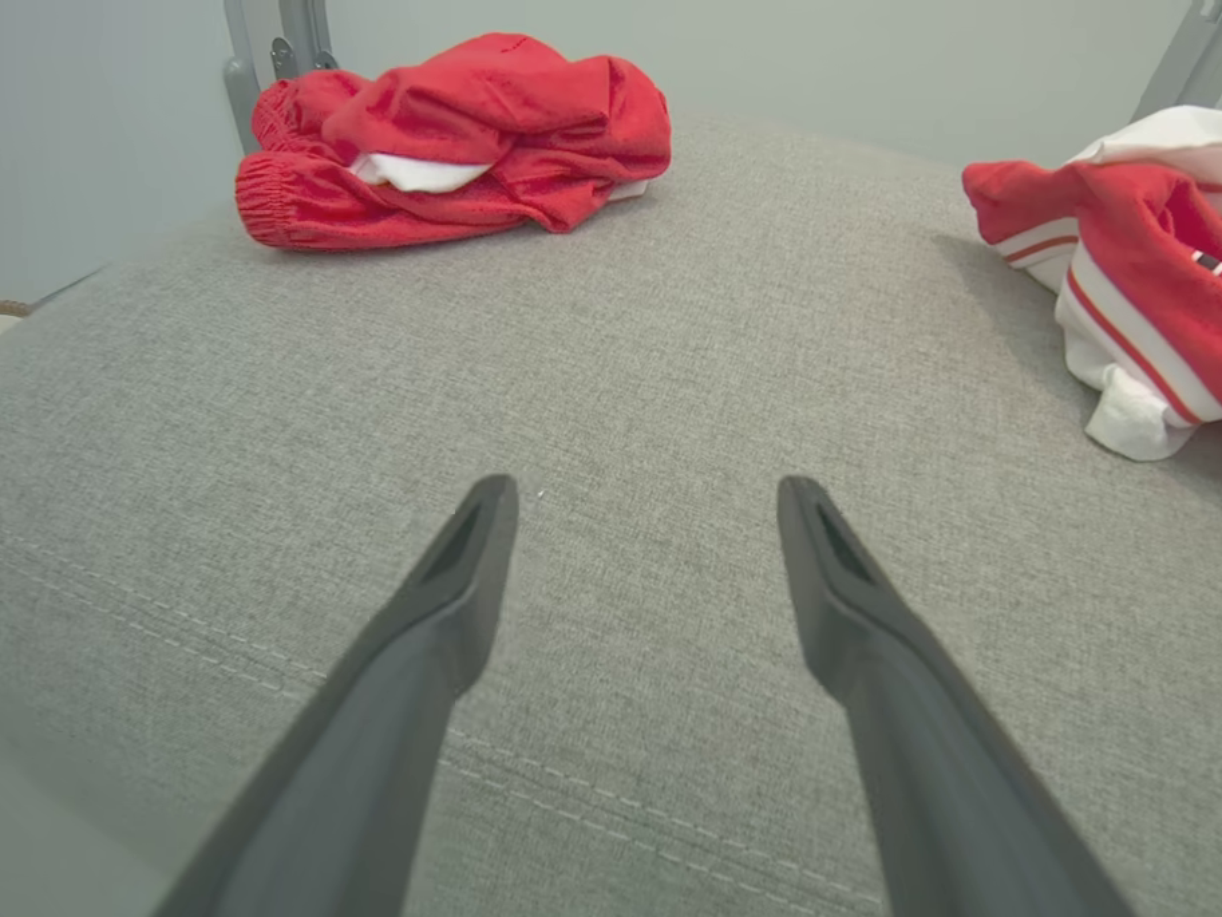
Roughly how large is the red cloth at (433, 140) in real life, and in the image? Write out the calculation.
True size ≈ 17.5 cm
Edge pixels: (247, 156), (668, 121)
Size in the image = √((668 - 247)² + (156 - 121)²) = 422 px
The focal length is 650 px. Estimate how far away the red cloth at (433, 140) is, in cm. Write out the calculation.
Distance from the camera = focal length · true size / size in the image = 650 · 17.5 / 422 = 27.0 cm
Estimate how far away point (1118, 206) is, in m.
0.212
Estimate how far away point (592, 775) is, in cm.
16.1
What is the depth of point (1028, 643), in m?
0.177
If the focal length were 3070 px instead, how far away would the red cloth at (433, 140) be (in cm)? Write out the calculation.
Distance from the camera = focal length · true size / size in the image = 3070 · 17.5 / 422 = 127.3 cm
